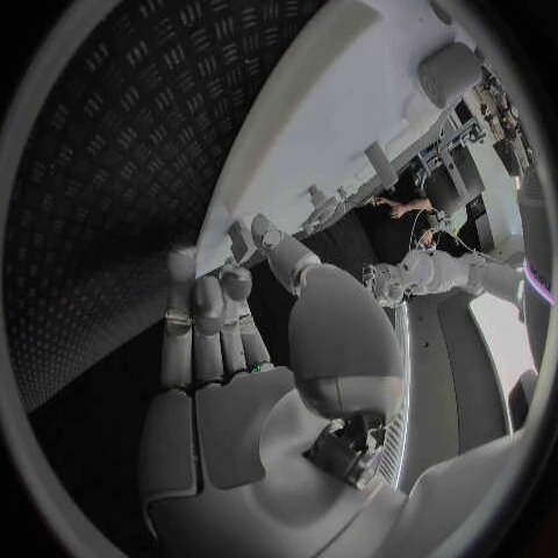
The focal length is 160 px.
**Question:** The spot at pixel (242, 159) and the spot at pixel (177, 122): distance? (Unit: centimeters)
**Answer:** 3 centimeters or so.

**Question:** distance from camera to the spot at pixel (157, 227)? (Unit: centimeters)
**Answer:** Around 8 centimeters.

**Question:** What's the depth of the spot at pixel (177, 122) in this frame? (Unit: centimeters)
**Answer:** 4 centimeters.

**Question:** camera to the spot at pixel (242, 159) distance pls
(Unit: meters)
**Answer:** I'd estimate 0.07 meters.

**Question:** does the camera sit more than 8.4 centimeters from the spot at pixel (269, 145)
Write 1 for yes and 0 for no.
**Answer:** 0

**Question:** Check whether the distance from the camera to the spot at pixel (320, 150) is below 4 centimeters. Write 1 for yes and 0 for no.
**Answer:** 0

